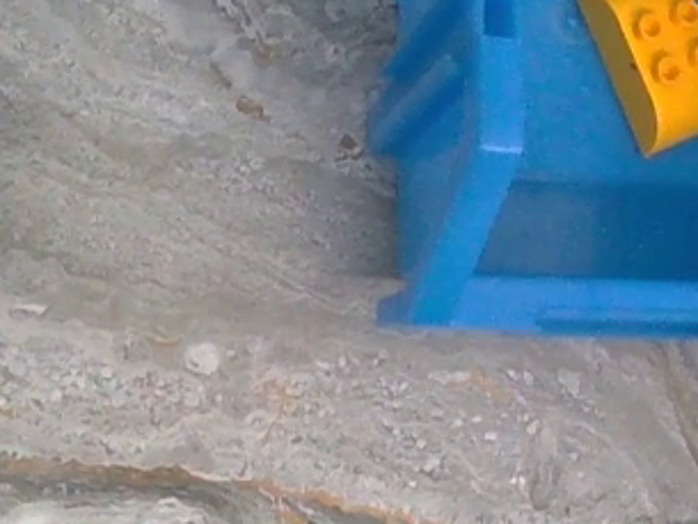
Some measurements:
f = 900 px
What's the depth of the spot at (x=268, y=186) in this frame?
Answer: I'd estimate 29.5 cm.
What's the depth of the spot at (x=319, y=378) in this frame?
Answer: I'd estimate 29.2 cm.
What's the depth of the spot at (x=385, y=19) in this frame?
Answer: I'd estimate 31.0 cm.
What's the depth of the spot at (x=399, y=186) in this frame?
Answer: I'd estimate 30.3 cm.
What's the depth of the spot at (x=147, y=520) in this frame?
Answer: I'd estimate 27.5 cm.
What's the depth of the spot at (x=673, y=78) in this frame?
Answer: I'd estimate 30.2 cm.
